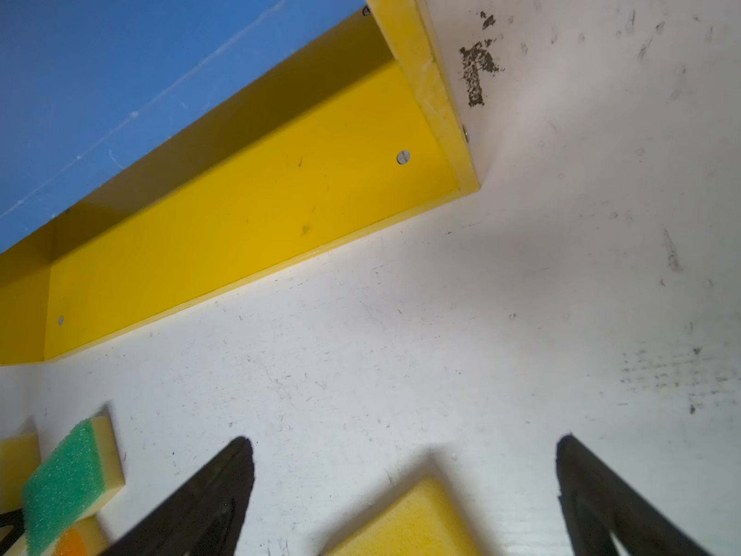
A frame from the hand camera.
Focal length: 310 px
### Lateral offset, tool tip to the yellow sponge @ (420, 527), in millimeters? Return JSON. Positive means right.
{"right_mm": 9}

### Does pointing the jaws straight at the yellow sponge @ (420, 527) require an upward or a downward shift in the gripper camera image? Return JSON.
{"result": "down"}

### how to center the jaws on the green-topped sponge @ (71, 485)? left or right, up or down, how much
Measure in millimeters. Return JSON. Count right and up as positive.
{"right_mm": -301, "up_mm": -201}

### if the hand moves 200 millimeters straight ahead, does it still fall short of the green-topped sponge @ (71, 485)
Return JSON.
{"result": false}

